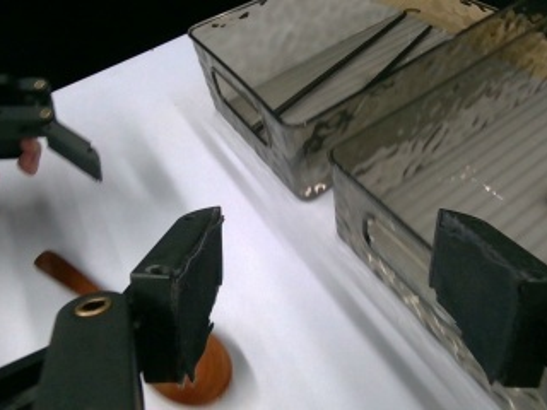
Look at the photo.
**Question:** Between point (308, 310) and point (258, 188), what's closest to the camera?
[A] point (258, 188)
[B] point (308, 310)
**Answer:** B

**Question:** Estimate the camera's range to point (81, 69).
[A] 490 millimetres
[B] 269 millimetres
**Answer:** A

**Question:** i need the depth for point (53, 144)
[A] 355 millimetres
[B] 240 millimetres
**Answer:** B

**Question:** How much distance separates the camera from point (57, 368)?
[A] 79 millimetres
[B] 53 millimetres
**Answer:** B

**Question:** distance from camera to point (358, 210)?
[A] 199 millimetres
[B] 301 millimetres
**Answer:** A

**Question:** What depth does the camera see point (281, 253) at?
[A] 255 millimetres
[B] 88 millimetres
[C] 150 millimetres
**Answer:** A

